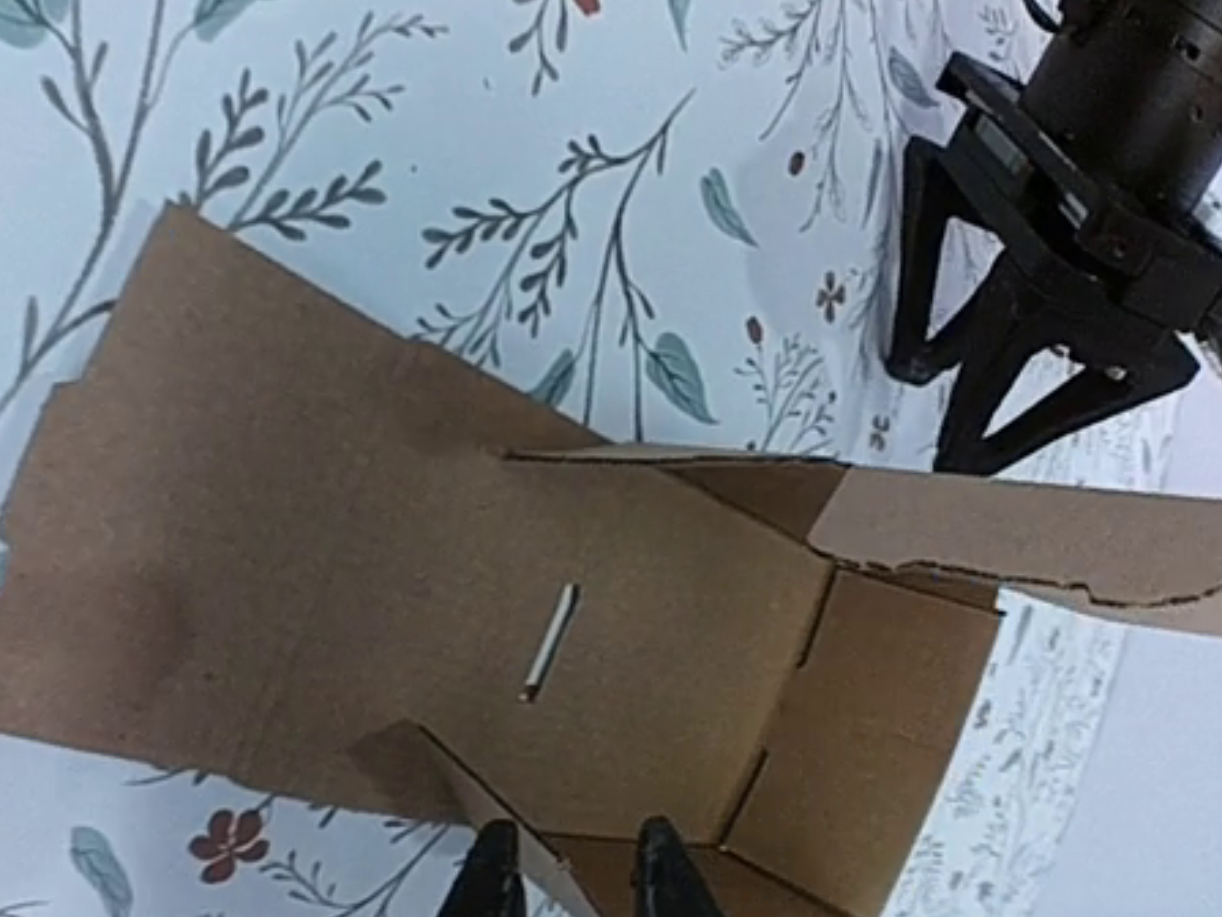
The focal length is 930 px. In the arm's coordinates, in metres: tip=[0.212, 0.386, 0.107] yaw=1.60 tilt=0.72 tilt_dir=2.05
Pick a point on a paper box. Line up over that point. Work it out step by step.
Paper box: pixel (323, 566)
Spot straight below the gripper: (261, 605)
Gap right in the image: about 0.013 m
Gap up in the image: about 0.006 m
Image right, in the arm's axes = (cos(yaw), sin(yaw)) = (cos(1.60), sin(1.60)) = (-0.029, 1.000)
Image up, in the arm's axes = (-sin(yaw), cos(yaw)) = (-1.000, -0.029)
Move = gap right * image right + gap up * image up = 0.013 * (-0.029, 1.000) + 0.006 * (-1.000, -0.029) = (-0.006, 0.013) m
New position = tip + move = (0.212, 0.386) + (-0.006, 0.013) = (0.206, 0.399) m
Length of the move = sqrt((-0.006)^2 + 0.013^2) = 0.014 m
Lined up already (within 0.02 m)? 0.014 < 0.02, so yes
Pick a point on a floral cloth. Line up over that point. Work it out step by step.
Floral cloth: pixel (546, 34)
Spot straight below the gripper: (261, 605)
Gap right in the image: about 0.070 m
Gap up in the image: about 0.112 m
Image right, in the arm's axes = (cos(yaw), sin(yaw)) = (cos(1.60), sin(1.60)) = (-0.029, 1.000)
Image up, in the arm's axes = (-sin(yaw), cos(yaw)) = (-1.000, -0.029)
Move = gap right * image right + gap up * image up = 0.070 * (-0.029, 1.000) + 0.112 * (-1.000, -0.029) = (-0.114, 0.067) m
New position = tip + move = (0.212, 0.386) + (-0.114, 0.067) = (0.098, 0.453) m
Length of the move = sqrt((-0.114)^2 + 0.067^2) = 0.132 m
Lined up already (within 0.02 m)? 0.132 >= 0.02, so no
